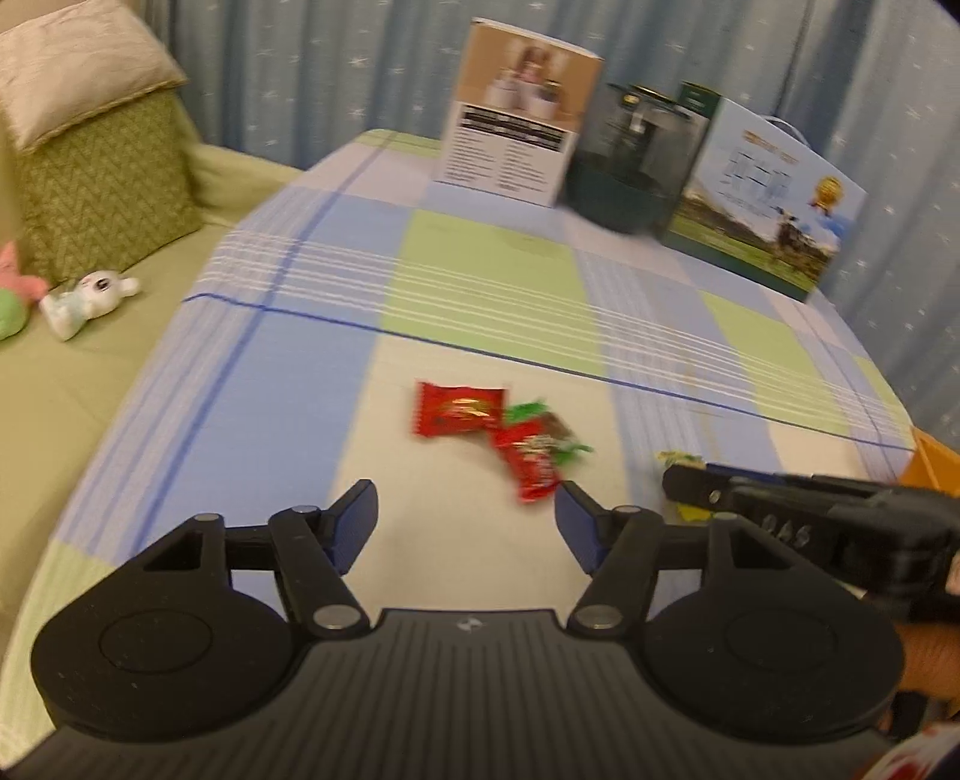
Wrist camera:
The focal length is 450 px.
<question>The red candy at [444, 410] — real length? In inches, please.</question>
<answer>1.7 inches</answer>
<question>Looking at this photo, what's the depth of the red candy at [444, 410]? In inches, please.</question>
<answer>8.8 inches</answer>
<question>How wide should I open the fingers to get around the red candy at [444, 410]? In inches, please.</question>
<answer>1.0 inches</answer>
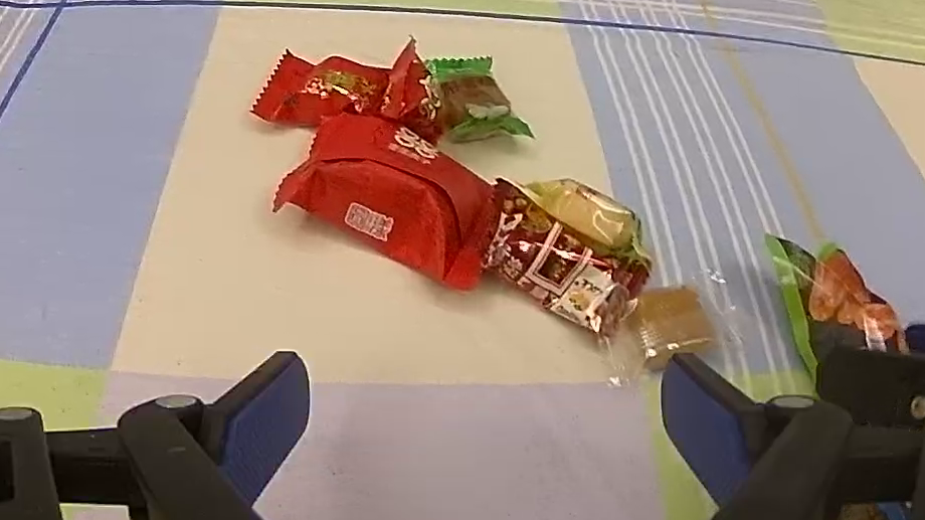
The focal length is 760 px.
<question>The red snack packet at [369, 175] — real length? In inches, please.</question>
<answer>2.3 inches</answer>
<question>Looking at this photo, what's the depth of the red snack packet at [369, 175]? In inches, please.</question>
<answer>8.3 inches</answer>
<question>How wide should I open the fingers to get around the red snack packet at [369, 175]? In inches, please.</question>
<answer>1.4 inches</answer>
